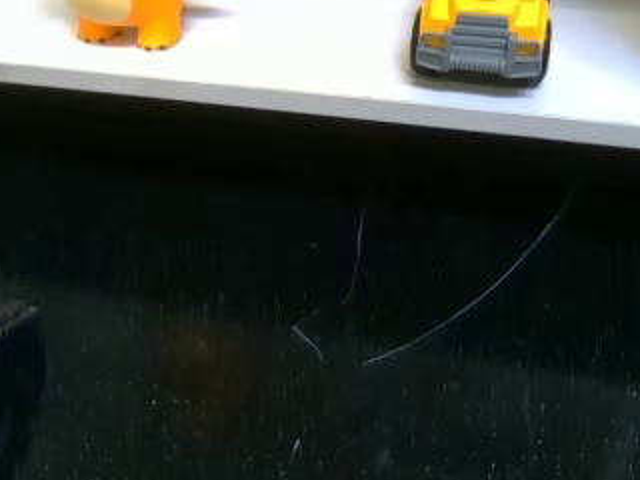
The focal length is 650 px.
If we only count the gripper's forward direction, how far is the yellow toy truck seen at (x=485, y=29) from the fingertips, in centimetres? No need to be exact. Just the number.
21

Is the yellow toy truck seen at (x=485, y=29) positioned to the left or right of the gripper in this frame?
right

